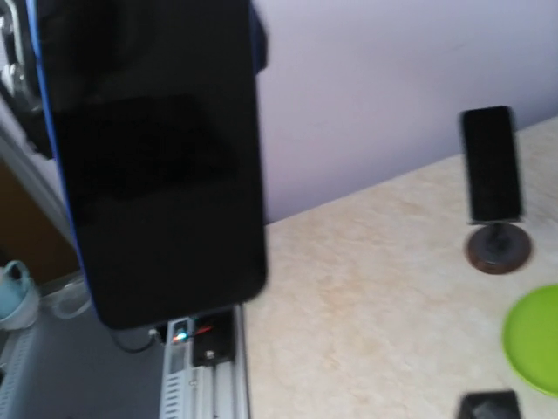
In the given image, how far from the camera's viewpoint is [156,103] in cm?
13.5

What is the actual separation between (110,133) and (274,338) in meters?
0.529

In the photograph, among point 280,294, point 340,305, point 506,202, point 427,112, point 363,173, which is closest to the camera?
point 506,202

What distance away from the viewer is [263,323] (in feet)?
2.118

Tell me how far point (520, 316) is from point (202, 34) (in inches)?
19.90

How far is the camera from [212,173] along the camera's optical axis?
0.489ft

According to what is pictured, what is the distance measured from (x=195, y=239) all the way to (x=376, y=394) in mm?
425

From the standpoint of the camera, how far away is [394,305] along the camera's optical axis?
0.583 metres

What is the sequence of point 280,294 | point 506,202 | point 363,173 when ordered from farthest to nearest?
1. point 363,173
2. point 280,294
3. point 506,202

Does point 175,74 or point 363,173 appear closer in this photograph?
point 175,74

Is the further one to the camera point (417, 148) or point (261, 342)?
point (417, 148)

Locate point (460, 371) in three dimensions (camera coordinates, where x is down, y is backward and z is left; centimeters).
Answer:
(18.6, -47.5, -21.5)

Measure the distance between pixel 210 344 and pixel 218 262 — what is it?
508mm

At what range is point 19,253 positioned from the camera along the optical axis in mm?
1636

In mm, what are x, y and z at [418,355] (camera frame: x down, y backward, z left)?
(177, -513, -174)

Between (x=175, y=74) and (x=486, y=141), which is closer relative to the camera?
(x=175, y=74)

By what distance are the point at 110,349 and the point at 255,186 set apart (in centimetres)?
67.2

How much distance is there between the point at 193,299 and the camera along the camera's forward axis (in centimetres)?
16.3

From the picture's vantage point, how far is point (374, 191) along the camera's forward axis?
78.5cm

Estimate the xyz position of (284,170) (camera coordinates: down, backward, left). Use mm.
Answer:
(-72, -817, -18)

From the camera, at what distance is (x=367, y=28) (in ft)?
2.225

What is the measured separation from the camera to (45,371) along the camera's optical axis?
73.0 cm

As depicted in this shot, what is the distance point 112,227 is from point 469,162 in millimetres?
508
